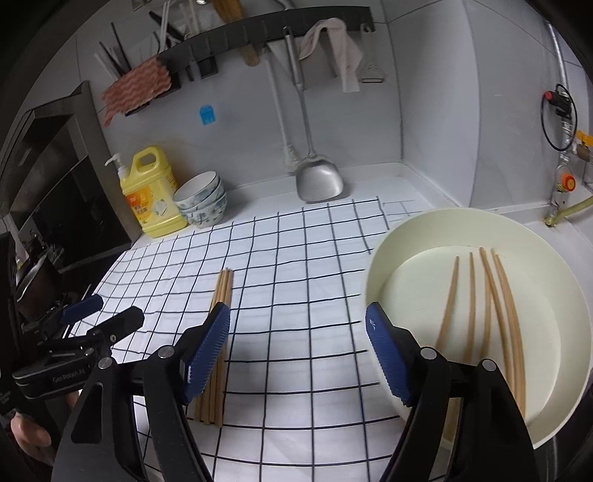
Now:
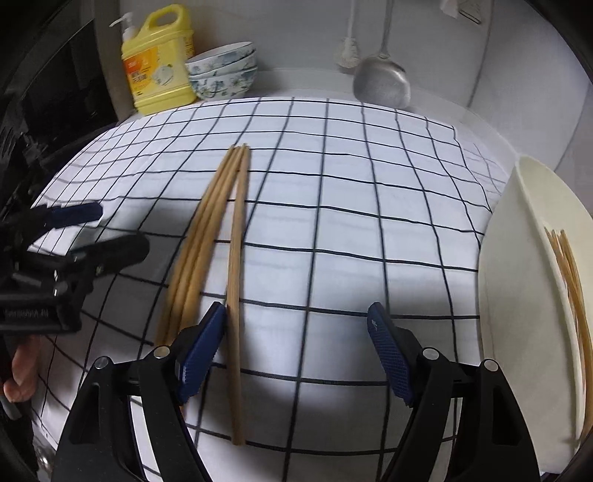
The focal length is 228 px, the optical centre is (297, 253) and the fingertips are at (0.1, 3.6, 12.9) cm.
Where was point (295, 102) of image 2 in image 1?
[256, 222]
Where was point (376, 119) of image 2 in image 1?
[314, 219]
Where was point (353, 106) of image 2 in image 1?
[296, 214]
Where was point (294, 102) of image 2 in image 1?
[256, 222]
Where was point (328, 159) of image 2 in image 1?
[279, 269]
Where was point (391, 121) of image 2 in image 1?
[325, 217]
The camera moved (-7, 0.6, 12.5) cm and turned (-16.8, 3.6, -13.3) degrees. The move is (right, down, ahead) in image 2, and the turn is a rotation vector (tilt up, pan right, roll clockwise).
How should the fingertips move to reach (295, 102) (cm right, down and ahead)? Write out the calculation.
In image 1: (256, 222)
Lens distortion: noticeable, but triangulation still works here
Without the rotation = (256, 222) rotated by (16.8, -3.6, 13.3) degrees = (254, 137)
Disparity in x = 254 - 295 = -41 px
Pixels from centre = 254 - 297 = -43 px
Depth = (focal length · move right - pixels from centre · move ahead) / disparity = (228 · (-7) - (-43) · 12.5) / (-41) = (-1596 - (-537.5)) / (-41) = -1058.5 / (-41) = 25.8 cm
Right of the camera ≈ -0.2 cm
Down from the camera ≈ -20.2 cm
From the fingertips = (right, down, depth) - fingertips = (-0.2, -20.2, 25.8) - (0.1, 3.6, 12.9) = (-0.3, -23.8, 12.9) cm
Between the fingers? no
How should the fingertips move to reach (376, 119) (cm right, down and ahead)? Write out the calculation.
In image 1: (314, 219)
Lens distortion: too large to triangulate
Depth by eye ≈ 24.3 cm
Right of the camera ≈ 10.1 cm
Down from the camera ≈ -17.1 cm
From the fingertips = (right, down, depth) - fingertips = (10.1, -17.1, 24.3) - (0.1, 3.6, 12.9) = (10.0, -20.7, 11.4) cm
Between the fingers? no
